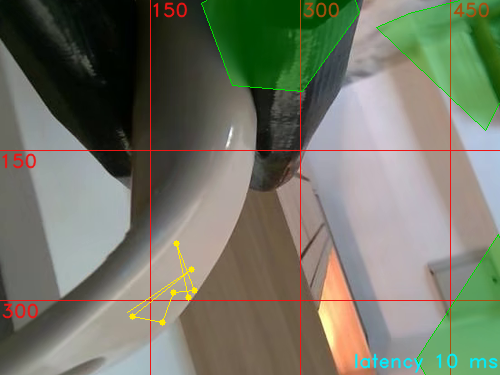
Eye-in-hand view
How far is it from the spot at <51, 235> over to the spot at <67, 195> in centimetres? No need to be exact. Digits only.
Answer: 12
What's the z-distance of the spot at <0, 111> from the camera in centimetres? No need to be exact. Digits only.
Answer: 83
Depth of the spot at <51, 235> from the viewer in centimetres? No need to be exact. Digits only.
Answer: 83
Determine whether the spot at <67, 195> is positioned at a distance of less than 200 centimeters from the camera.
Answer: yep
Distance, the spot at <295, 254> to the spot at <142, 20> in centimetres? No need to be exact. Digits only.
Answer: 108
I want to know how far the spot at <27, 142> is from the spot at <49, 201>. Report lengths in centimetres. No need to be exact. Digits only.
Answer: 15
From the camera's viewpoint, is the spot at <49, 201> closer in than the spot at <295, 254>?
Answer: yep
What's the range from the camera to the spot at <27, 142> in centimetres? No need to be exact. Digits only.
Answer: 84
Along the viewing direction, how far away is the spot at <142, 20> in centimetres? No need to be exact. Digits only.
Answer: 6
